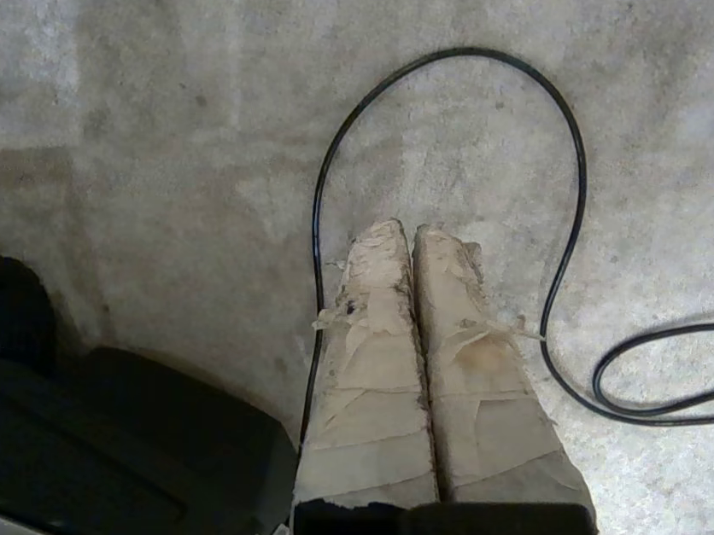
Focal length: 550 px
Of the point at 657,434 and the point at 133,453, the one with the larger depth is the point at 657,434.
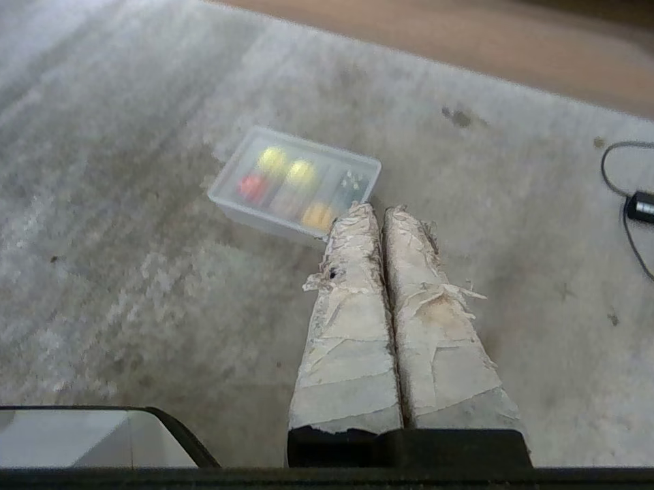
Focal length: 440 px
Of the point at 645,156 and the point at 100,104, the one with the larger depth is the point at 100,104.
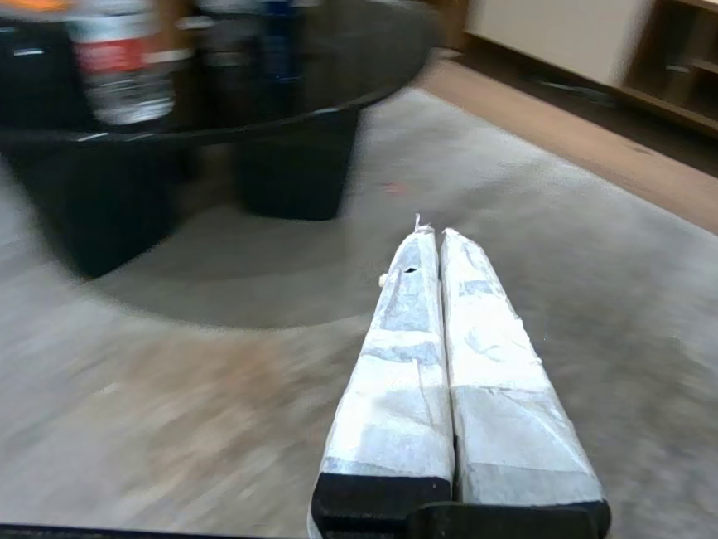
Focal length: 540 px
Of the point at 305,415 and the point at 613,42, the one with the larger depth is the point at 613,42.
